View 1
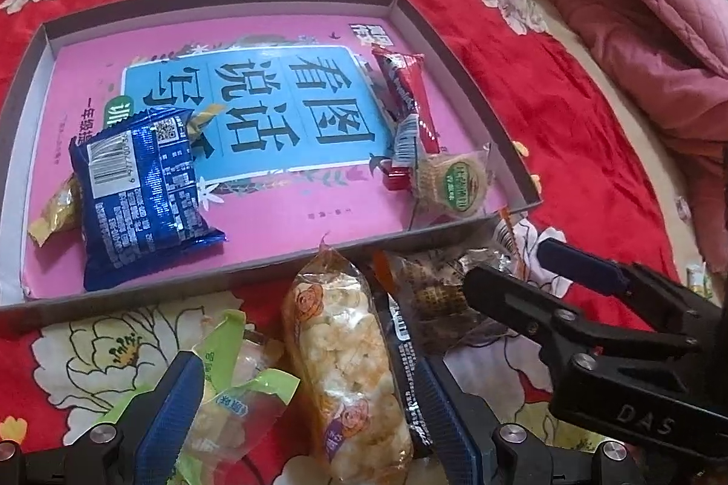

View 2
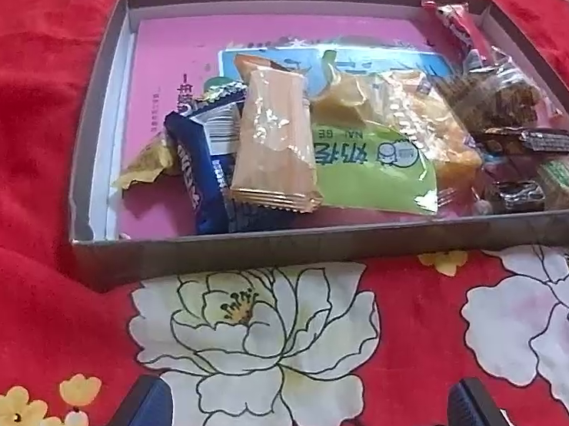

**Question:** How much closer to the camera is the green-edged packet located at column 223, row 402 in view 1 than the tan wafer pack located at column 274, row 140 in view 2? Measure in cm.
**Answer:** 7.1 cm

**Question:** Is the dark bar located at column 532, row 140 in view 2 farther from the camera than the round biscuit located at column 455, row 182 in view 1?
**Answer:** Yes

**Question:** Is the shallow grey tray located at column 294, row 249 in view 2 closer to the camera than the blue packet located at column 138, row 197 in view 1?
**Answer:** No

